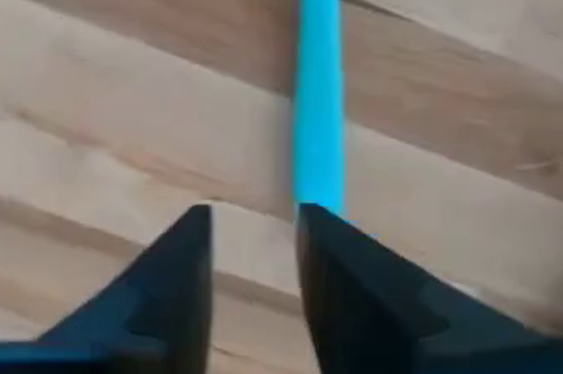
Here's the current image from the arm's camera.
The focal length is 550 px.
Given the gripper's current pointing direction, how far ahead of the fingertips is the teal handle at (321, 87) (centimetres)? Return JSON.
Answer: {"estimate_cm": 10.4}
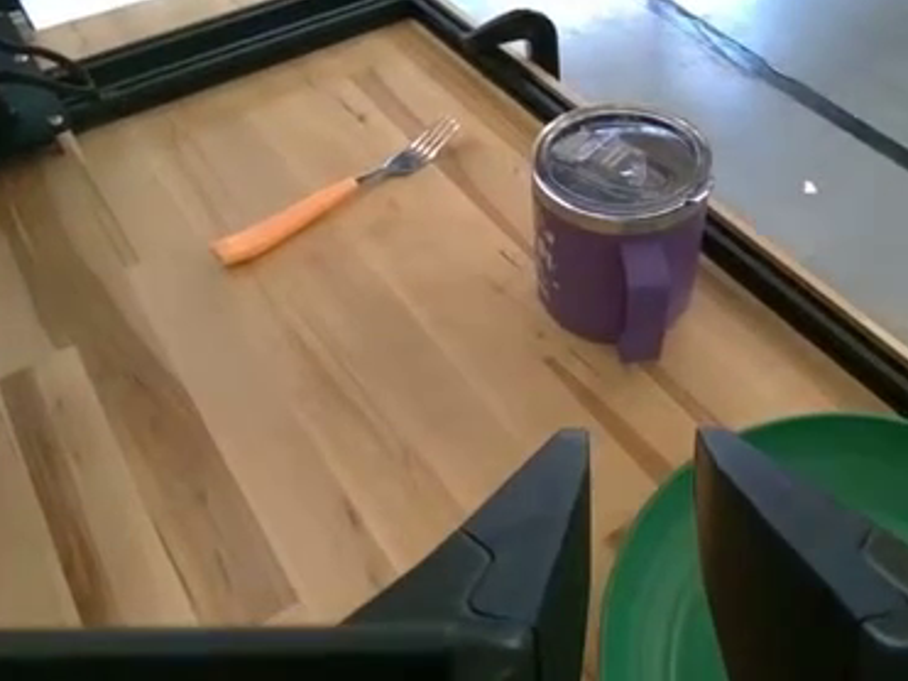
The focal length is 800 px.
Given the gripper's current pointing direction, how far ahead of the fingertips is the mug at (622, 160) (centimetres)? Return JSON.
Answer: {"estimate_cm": 35.5}
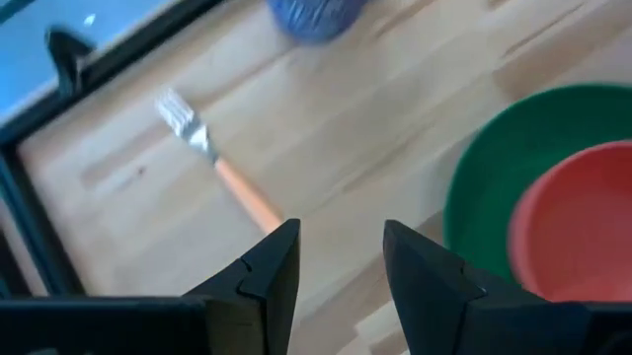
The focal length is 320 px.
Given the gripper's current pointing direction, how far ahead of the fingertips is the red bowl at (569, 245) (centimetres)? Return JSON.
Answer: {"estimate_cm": 14.1}
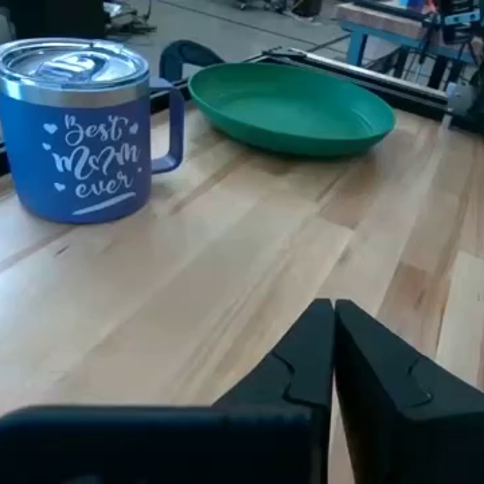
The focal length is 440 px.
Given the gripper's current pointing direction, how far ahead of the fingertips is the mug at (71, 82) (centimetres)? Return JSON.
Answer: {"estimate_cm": 19.4}
